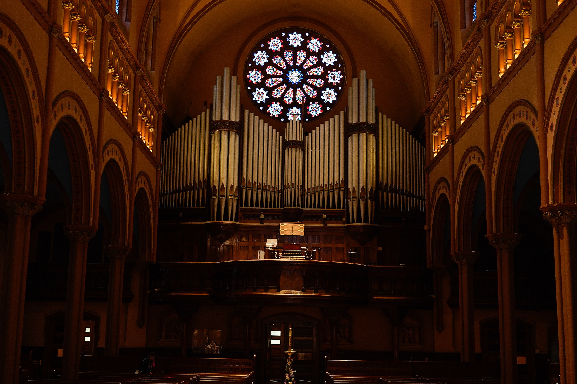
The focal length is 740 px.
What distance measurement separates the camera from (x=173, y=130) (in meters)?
30.6

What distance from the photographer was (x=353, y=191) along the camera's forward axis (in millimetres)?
27511

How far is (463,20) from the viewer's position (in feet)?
73.8

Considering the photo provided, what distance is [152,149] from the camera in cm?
2689

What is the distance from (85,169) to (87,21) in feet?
12.1

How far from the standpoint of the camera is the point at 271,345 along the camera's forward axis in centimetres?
2733

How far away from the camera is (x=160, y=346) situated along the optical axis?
27.4 m

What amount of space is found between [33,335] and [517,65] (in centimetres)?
1988

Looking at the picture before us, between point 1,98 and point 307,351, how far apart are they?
16166 millimetres

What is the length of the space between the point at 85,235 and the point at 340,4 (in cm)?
1622

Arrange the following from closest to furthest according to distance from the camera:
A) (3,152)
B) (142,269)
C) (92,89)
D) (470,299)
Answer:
(3,152), (92,89), (470,299), (142,269)

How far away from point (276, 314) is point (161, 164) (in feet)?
23.2

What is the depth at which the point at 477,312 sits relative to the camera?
27487mm

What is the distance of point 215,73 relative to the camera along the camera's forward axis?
3170 centimetres

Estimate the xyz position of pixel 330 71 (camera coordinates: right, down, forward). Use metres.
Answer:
(1.83, -5.20, 31.99)

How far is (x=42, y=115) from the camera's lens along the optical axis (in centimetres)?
1517

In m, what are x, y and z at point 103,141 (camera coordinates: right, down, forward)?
(-4.94, -1.34, 19.87)

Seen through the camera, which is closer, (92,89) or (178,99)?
(92,89)

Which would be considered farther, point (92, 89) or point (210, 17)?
point (210, 17)

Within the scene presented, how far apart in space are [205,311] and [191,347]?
1423 mm

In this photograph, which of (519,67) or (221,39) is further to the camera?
(221,39)

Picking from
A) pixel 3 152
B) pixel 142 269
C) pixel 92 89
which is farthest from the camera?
pixel 142 269

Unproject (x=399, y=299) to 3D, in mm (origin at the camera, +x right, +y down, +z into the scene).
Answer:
(3935, 3827, 26488)
